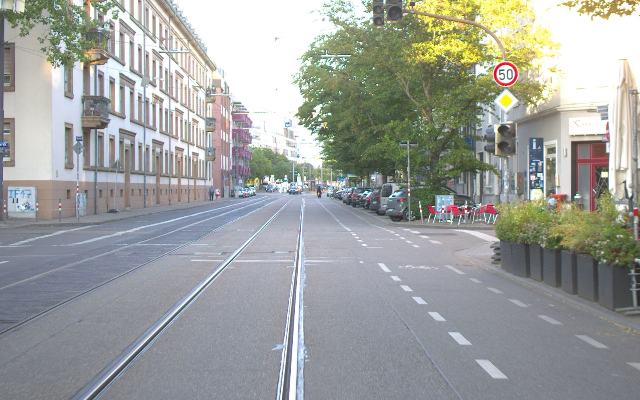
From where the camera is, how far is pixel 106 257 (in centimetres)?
2149

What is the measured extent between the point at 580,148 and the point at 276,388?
39.5 metres

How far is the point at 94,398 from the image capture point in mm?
7717

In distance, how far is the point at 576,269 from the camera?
17.3 metres

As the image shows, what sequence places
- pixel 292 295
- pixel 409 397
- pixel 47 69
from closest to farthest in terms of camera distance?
pixel 409 397, pixel 292 295, pixel 47 69

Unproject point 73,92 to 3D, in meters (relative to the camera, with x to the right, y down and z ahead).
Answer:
(-10.70, -4.48, 49.92)

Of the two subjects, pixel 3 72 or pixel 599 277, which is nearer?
pixel 599 277

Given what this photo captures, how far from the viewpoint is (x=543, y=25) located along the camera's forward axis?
4436 cm

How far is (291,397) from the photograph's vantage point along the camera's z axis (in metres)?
7.62

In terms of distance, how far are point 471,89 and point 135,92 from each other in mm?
27230

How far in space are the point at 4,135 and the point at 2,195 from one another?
4617 millimetres

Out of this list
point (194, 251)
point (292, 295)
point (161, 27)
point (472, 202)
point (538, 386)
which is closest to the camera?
point (538, 386)

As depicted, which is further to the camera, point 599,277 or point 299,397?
point 599,277

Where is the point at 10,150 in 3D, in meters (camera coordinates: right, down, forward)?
(-13.18, -1.93, 48.95)

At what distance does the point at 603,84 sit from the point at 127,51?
29506 mm

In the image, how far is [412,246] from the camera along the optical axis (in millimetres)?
26220

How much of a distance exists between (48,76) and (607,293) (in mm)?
37179

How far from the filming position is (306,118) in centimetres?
6977

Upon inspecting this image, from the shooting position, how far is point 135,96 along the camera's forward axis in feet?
223

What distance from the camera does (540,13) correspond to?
177ft

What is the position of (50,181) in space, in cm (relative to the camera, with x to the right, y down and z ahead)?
(-1132, -60, 4842)

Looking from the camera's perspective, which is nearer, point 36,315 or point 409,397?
point 409,397

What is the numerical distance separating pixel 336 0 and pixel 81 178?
45.8 feet
